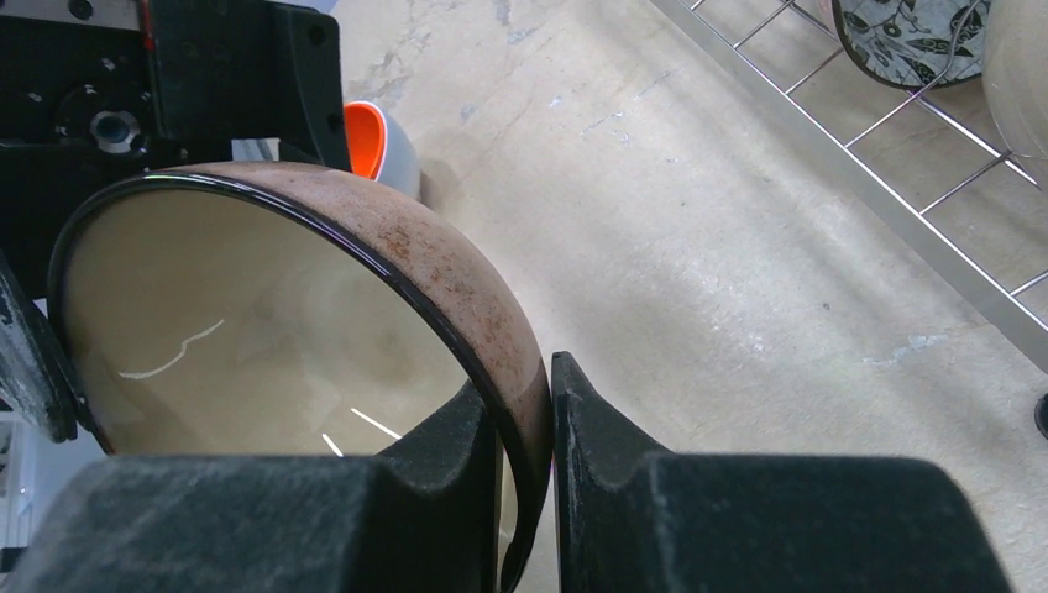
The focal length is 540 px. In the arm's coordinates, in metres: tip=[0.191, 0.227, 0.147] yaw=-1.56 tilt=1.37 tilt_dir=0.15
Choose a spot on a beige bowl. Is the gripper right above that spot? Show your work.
Beige bowl: at (1016, 40)
Where the gripper would land: (694, 435)
Offset right in the picture ~ 0.129 m
Offset up in the picture ~ 0.068 m
Picture right, in the arm's axes = (cos(yaw), sin(yaw)) = (cos(-1.56), sin(-1.56)) = (0.011, -1.000)
Picture up, in the arm's axes = (-sin(yaw), cos(yaw)) = (1.000, 0.011)
Move = offset right * picture right + offset up * picture up = 0.129 * (0.011, -1.000) + 0.068 * (1.000, 0.011) = (0.069, -0.128) m
New position = tip + move = (0.191, 0.227) + (0.069, -0.128) = (0.260, 0.099) m
Distance to move = sqrt(0.069**2 + (-0.128)**2) = 0.145 m
Lined up (within 0.02 m)? 0.145 >= 0.02, so no
